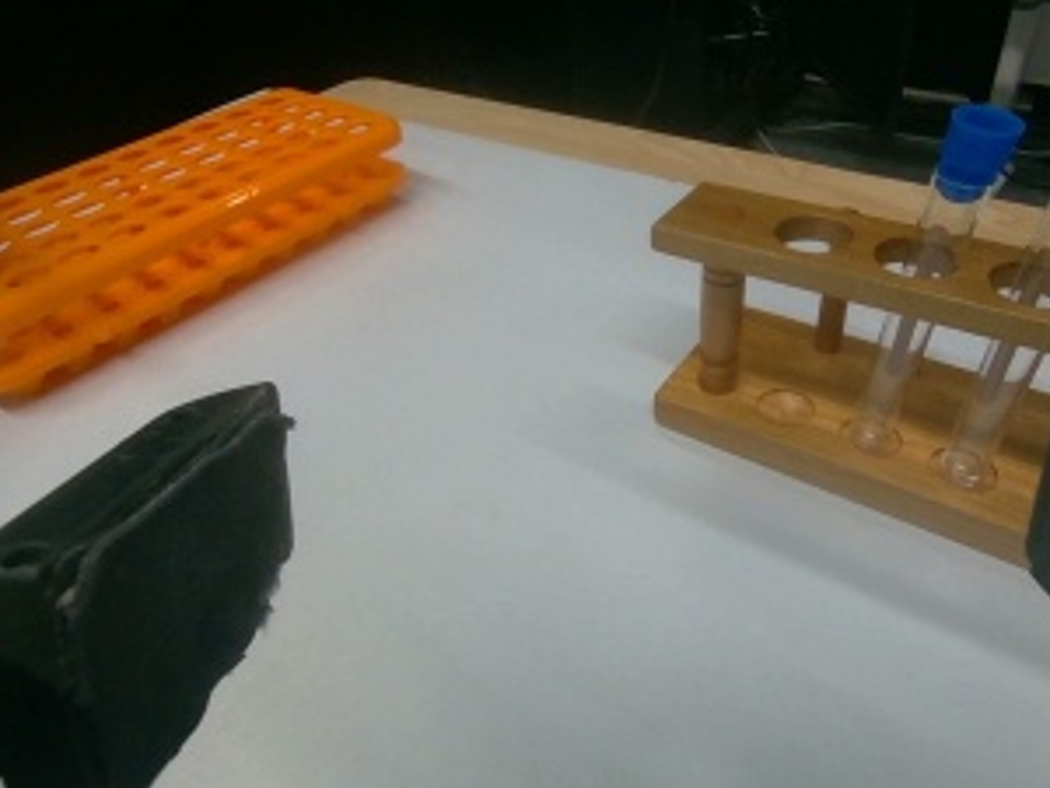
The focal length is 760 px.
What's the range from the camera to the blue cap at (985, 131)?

7.1 inches.

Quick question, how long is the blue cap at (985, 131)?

0.9 inches.

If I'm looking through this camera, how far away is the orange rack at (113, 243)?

13.5 inches.

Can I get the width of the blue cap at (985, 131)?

0.6 inches.

